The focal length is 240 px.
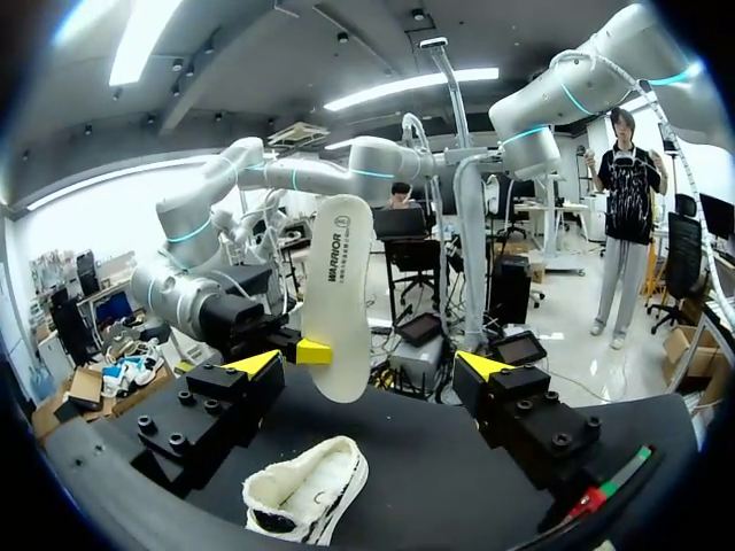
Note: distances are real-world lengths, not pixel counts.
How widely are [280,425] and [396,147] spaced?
2.227ft

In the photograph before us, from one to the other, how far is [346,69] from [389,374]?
4.242 m

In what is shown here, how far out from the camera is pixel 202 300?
278 millimetres

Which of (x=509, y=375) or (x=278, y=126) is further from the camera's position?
(x=278, y=126)

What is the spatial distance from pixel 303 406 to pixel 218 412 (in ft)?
1.335

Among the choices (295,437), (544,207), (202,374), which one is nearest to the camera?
(202,374)

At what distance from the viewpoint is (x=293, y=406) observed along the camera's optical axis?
390 millimetres

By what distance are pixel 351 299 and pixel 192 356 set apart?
2.201 m

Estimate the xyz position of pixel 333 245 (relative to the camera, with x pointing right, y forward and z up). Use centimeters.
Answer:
(-3.9, 26.2, 2.6)

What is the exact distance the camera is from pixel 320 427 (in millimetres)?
340

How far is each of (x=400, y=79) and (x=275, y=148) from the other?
3.669m

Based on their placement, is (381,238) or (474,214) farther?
(381,238)

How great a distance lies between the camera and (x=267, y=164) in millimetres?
600

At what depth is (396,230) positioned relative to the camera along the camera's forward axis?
1.610 meters

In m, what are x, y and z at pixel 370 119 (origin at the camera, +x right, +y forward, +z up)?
(0.011, 4.835, 3.436)

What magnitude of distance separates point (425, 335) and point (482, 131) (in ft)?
16.809

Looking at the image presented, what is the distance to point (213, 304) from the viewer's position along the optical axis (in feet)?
0.897

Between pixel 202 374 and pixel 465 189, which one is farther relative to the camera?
pixel 465 189

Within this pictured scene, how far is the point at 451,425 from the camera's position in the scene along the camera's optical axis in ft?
1.019

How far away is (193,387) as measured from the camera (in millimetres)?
60

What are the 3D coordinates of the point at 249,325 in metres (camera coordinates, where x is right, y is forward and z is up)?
(-0.148, 0.268, -0.069)

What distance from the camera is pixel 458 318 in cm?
138.8

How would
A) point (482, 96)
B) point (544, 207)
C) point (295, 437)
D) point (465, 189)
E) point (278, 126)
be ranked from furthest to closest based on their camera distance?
point (278, 126) > point (482, 96) > point (544, 207) > point (465, 189) > point (295, 437)
